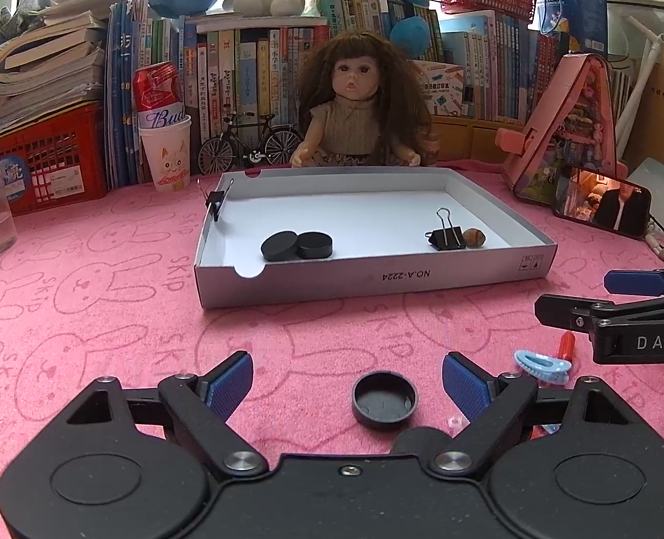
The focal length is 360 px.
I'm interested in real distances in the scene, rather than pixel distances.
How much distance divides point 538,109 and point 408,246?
0.381m

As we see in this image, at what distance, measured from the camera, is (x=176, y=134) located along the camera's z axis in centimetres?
43.5

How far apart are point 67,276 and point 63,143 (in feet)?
0.952

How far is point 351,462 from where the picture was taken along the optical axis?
0.061 meters

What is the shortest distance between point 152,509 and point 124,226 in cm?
41.0

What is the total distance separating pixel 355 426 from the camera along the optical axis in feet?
0.567

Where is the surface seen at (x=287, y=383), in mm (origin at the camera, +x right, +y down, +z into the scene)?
(-26, 65, 197)

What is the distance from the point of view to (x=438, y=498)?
0.049 metres

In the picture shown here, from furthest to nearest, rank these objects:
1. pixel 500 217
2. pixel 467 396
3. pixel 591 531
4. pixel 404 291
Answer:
1. pixel 500 217
2. pixel 404 291
3. pixel 467 396
4. pixel 591 531

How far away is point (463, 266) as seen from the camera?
10.67 inches

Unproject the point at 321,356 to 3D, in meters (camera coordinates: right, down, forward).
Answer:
(-0.006, 0.053, 0.216)

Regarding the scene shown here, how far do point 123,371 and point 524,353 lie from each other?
0.846 ft

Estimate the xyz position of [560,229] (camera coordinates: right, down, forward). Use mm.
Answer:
(304, -54, 409)

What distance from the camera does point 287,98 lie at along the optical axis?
544mm

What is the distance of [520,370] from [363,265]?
0.130 metres

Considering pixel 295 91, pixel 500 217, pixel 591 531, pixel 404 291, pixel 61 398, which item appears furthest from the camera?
pixel 295 91

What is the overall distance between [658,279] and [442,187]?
13.21 inches

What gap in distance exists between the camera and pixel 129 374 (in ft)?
0.628

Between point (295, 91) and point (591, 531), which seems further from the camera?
point (295, 91)

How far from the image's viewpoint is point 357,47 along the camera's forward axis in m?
0.413

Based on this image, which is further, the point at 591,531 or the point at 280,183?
the point at 280,183

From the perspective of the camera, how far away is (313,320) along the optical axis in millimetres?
245

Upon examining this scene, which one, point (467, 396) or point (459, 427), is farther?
point (459, 427)
